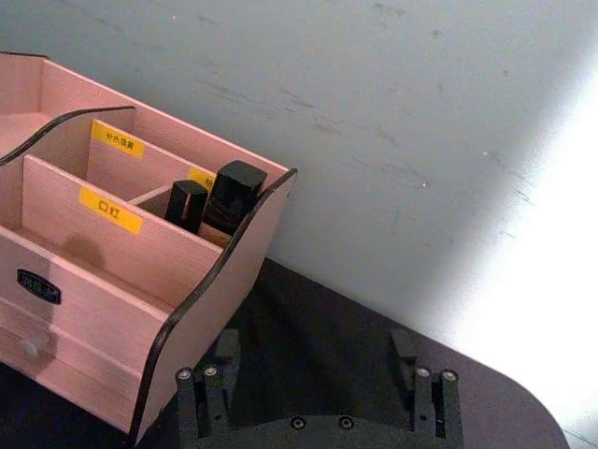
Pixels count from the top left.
the surface at 75,277 camera range - 199 millimeters
proximity winner the surface at 136,77 vs the surface at 421,398 - The surface at 421,398
the surface at 561,360 distance from viewpoint - 404 millimeters
the surface at 509,336 depth from viewpoint - 411 millimeters
depth of the surface at 276,291 - 391 millimeters
the surface at 421,398 / the surface at 276,291 distance - 273 millimeters
